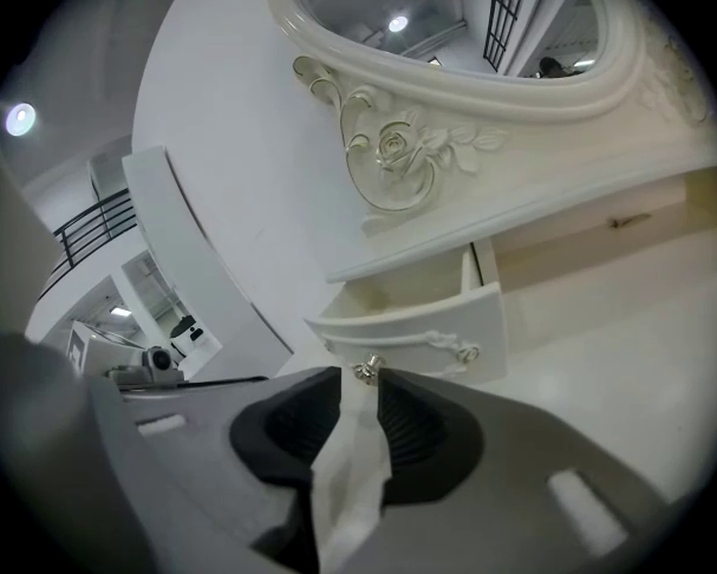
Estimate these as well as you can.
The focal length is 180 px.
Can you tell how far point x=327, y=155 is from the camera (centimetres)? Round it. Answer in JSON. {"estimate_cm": 28}
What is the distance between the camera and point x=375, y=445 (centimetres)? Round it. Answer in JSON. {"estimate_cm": 13}
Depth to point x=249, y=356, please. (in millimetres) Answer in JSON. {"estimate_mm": 791}
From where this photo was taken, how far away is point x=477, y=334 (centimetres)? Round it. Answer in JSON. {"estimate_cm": 9}
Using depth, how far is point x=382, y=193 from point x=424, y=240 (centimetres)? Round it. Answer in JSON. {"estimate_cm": 15}
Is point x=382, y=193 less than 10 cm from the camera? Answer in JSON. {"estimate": false}
